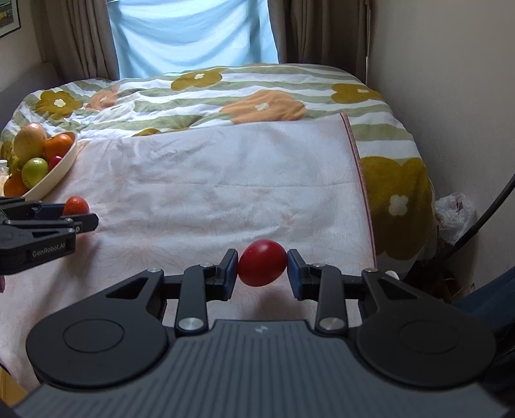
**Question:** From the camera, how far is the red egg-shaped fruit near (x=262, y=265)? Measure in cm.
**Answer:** approx. 13.3cm

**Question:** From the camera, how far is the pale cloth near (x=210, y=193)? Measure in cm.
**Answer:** approx. 24.9cm

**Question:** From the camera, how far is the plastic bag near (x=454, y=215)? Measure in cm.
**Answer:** approx. 50.8cm

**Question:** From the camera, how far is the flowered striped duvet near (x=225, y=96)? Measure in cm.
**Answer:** approx. 87.4cm

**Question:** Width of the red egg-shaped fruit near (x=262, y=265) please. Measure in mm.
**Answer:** approx. 31mm

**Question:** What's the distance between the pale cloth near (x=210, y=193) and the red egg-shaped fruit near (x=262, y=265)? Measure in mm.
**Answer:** approx. 135mm

